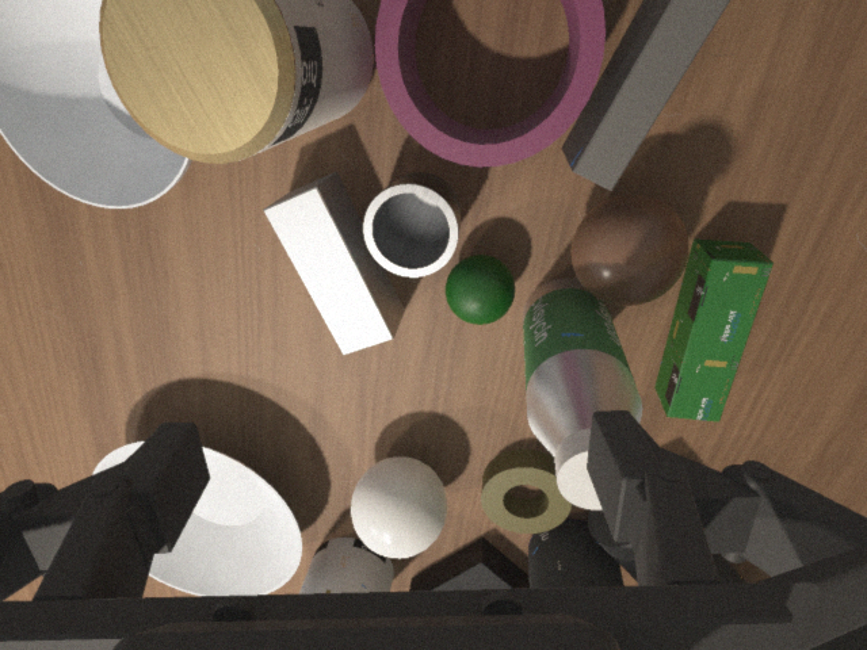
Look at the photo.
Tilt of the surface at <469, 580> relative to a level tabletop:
1 degree
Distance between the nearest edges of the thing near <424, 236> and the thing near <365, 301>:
0.011 metres
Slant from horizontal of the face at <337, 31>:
90 degrees
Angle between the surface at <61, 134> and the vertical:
30 degrees
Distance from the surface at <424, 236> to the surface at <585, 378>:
0.133 metres
